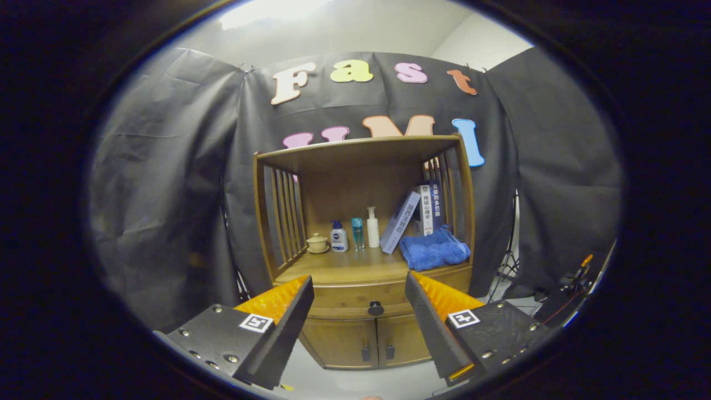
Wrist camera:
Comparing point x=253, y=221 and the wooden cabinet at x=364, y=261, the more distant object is point x=253, y=221.
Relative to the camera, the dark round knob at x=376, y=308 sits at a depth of 15 inches.
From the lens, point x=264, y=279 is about 28 inches away.
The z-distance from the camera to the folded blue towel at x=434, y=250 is 17 inches.
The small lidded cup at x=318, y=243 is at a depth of 26 inches.
